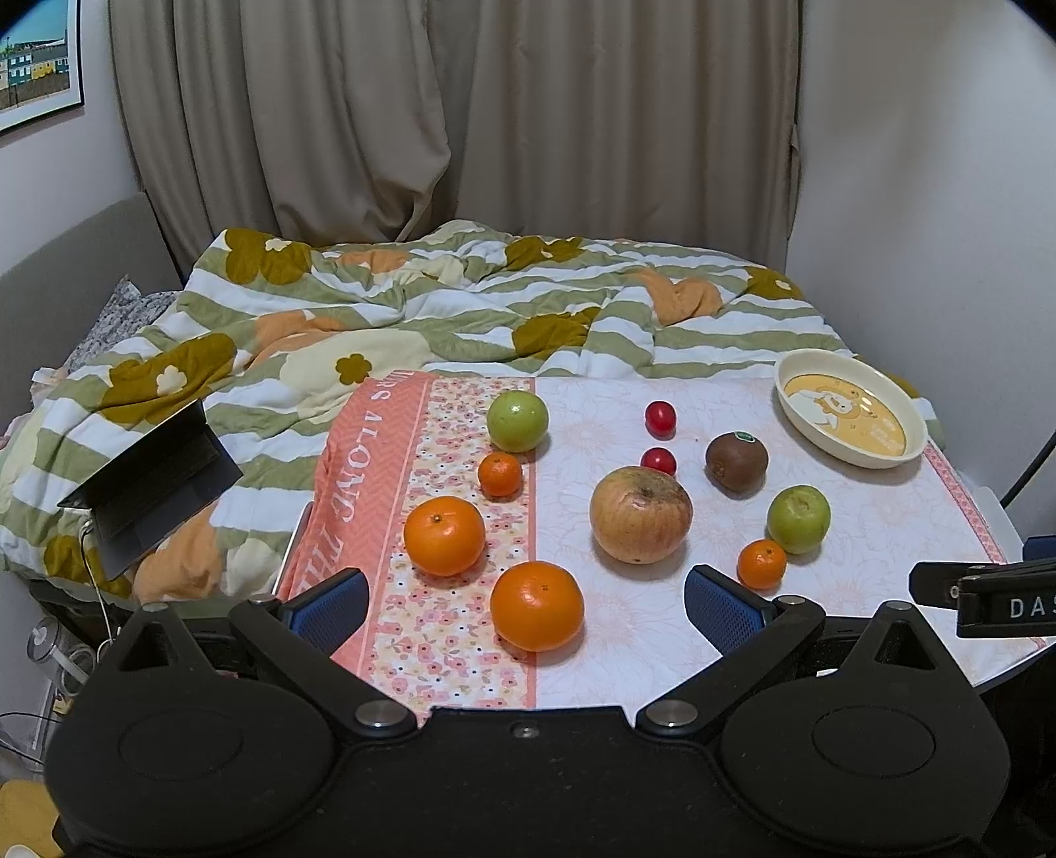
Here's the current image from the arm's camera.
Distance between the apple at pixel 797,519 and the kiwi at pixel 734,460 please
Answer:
78 millimeters.
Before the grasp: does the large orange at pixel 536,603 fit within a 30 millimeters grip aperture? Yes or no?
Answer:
No.
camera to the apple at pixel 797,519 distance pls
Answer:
333 millimeters.
